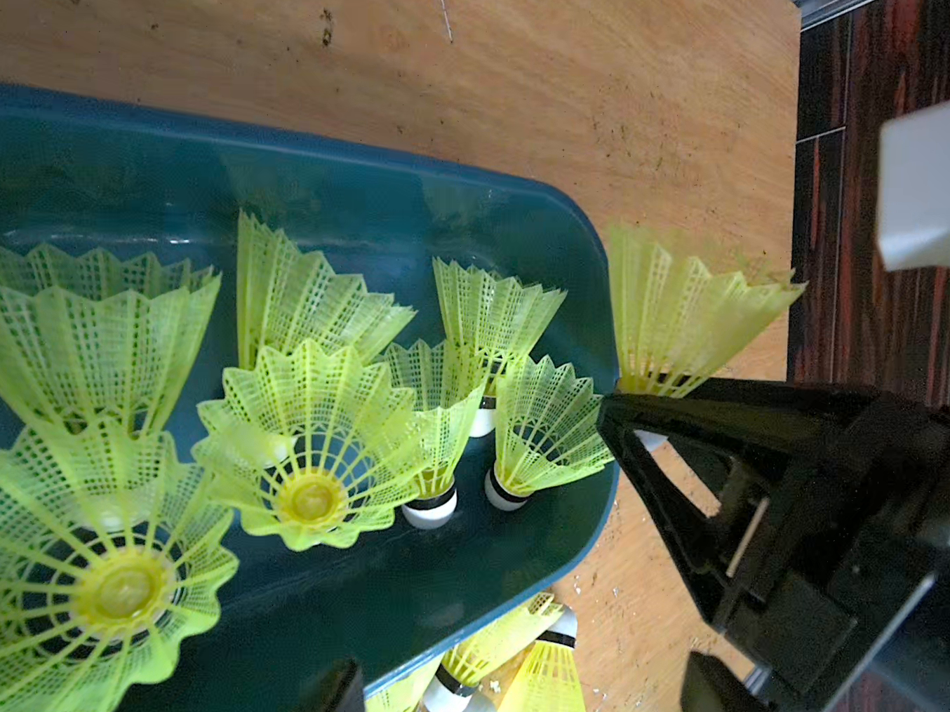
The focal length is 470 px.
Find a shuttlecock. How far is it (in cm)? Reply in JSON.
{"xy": [311, 449], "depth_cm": 17.6}
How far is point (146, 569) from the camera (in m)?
0.13
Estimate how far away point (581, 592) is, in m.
0.35
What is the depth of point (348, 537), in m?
0.16
